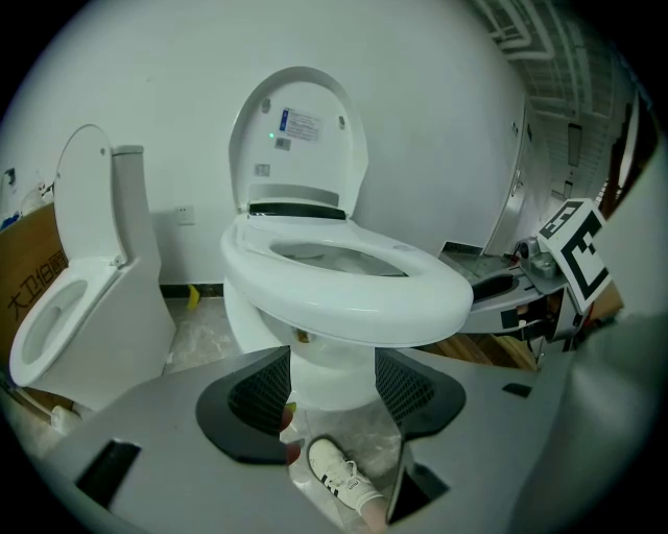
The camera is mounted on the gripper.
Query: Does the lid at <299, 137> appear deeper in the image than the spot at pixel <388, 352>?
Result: yes
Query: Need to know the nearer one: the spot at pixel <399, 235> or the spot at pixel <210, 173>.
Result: the spot at pixel <210, 173>
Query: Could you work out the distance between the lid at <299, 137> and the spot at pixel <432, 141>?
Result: around 742 mm
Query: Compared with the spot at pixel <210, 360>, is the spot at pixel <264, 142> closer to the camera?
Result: yes
